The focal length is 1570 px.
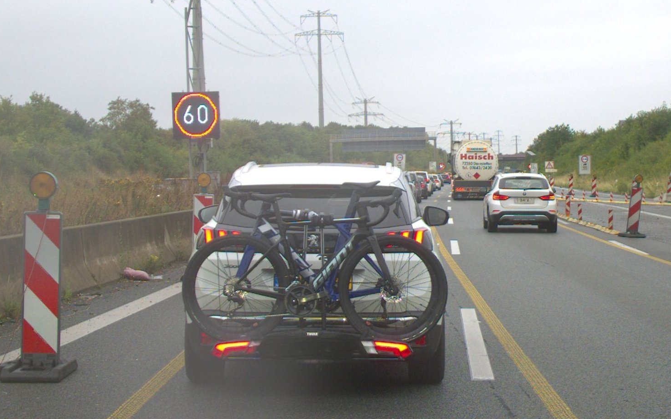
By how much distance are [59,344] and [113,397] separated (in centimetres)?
55

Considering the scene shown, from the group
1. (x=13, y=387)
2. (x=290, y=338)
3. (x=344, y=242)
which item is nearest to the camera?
(x=290, y=338)

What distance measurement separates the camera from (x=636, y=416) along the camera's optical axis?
9705mm

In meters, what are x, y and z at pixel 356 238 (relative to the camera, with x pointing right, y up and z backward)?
(0.13, -0.18, -9.84)

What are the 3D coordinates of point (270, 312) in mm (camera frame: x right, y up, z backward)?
(-426, -670, -10238)

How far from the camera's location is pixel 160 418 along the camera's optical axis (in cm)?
955

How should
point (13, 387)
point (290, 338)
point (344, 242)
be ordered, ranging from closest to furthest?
point (290, 338) < point (344, 242) < point (13, 387)

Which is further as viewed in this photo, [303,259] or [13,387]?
[13,387]

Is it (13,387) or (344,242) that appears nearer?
(344,242)

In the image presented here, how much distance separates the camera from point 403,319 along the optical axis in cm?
1016

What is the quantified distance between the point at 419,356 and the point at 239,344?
1.11 metres

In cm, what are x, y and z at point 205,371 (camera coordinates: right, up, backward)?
(-90, -111, -1083)

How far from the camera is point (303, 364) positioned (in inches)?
374

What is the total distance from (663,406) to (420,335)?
1.79 metres

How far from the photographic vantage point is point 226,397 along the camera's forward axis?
9670 mm

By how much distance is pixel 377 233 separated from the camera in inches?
379

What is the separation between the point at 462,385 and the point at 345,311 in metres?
1.58

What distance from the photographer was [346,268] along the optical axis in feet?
31.2

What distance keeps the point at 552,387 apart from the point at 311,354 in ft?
7.66

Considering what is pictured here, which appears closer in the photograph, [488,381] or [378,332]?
[378,332]

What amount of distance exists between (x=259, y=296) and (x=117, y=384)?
2.02 m

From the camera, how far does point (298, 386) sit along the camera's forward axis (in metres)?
9.54

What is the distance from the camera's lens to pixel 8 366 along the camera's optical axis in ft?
38.7
